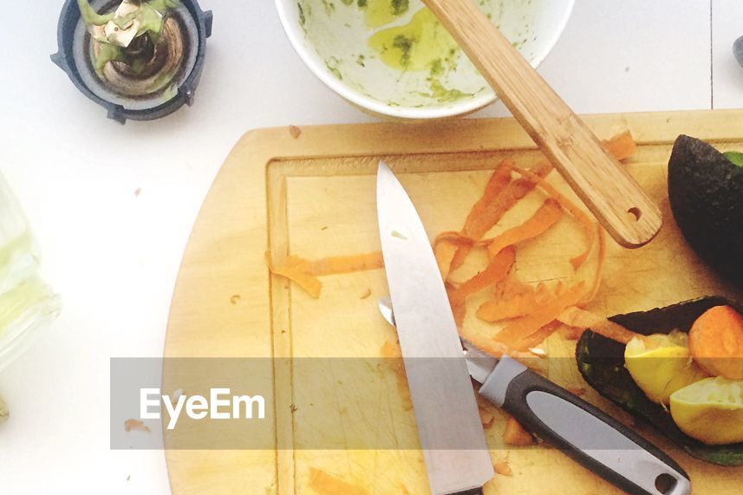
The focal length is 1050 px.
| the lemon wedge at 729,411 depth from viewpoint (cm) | 50 |
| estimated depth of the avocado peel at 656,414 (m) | 0.52 |
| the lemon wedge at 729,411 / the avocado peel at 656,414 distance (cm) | 4 |
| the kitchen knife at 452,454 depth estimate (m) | 0.53 |
